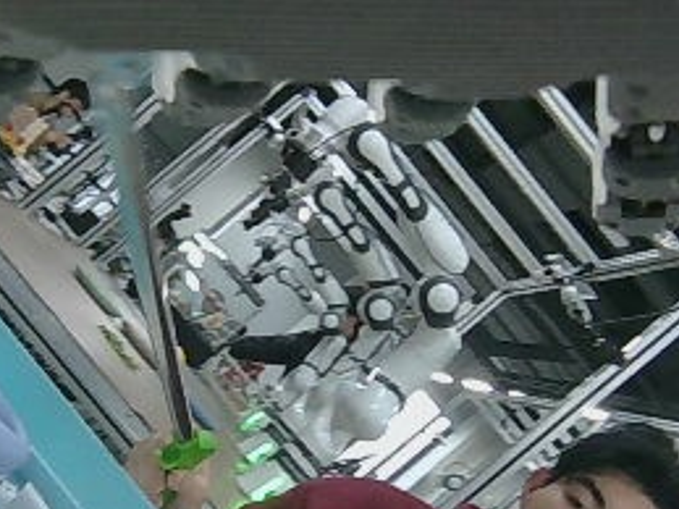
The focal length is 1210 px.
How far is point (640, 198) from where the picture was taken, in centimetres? 22.5 cm.
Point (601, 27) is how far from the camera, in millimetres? 90 mm.
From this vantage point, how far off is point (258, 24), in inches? 3.8 in.
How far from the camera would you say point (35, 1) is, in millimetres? 96 mm.
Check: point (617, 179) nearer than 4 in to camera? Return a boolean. False
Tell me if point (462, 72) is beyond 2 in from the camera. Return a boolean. True
